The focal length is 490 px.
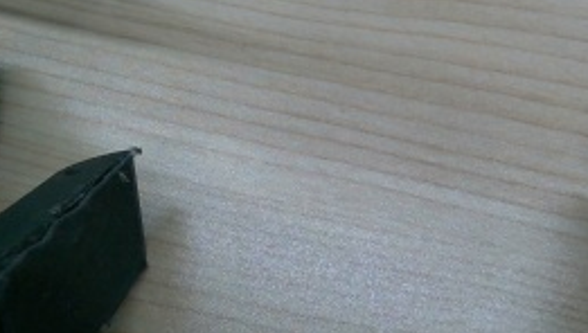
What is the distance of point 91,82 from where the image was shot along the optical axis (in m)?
0.119

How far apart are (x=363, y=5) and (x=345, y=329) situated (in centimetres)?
7.7

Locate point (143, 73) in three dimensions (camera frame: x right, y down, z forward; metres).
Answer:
(-0.036, -0.022, 0.119)

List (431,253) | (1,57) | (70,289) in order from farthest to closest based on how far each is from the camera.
(1,57) → (431,253) → (70,289)

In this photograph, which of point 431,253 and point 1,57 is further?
point 1,57

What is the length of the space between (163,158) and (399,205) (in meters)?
0.052

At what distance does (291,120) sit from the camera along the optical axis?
11.0 centimetres

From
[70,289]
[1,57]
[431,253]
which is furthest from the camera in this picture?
[1,57]

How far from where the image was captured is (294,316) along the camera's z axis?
94 millimetres

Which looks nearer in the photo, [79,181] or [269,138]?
[79,181]

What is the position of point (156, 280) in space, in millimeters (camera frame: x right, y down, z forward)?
(-26, 22, 99)

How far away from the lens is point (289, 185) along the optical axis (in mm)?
104

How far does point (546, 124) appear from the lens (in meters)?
0.104

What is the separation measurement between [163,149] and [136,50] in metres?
0.029

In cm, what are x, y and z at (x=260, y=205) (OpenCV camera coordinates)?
(-0.7, 0.8, 10.3)

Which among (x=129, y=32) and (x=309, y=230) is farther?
(x=129, y=32)

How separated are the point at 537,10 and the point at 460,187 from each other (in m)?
0.054

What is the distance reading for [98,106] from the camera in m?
0.116

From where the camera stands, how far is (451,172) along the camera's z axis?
0.102 m

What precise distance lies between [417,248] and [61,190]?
0.208ft

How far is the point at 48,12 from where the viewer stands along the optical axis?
0.129 meters

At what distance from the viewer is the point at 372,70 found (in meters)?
0.114

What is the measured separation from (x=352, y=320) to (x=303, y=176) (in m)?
0.031
